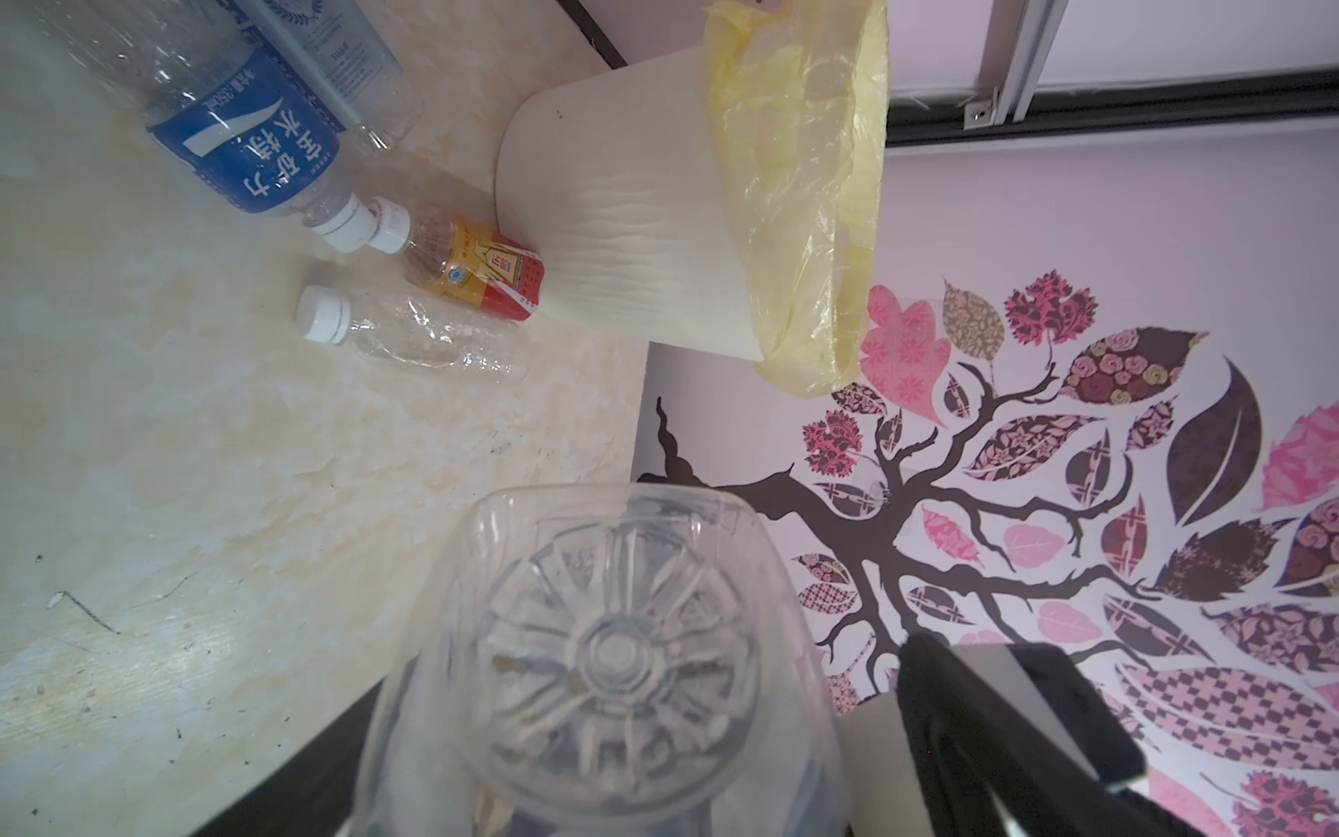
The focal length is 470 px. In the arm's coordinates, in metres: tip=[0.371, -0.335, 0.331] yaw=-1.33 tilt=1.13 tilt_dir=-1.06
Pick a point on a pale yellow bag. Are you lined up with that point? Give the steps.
Pale yellow bag: pixel (797, 65)
Going straight down, the gripper lands at: (83, 445)
Error right in the picture ≈ 0.233 m
Error up in the picture ≈ 0.187 m
Picture right, in the arm's axes = (cos(yaw), sin(yaw)) = (cos(-1.33), sin(-1.33)) = (0.238, -0.971)
Picture up, in the arm's axes = (-sin(yaw), cos(yaw)) = (0.971, 0.238)
Move = error right × picture right + error up × picture up = 0.233 × (0.238, -0.971) + 0.187 × (0.971, 0.238) = (0.237, -0.182) m
New position = tip + move = (0.371, -0.335) + (0.237, -0.182) = (0.608, -0.517) m
Length of the move = √(0.237² + (-0.182)²) = 0.299 m
Lined up (within 0.02 m)? 0.299 ≥ 0.02, so no
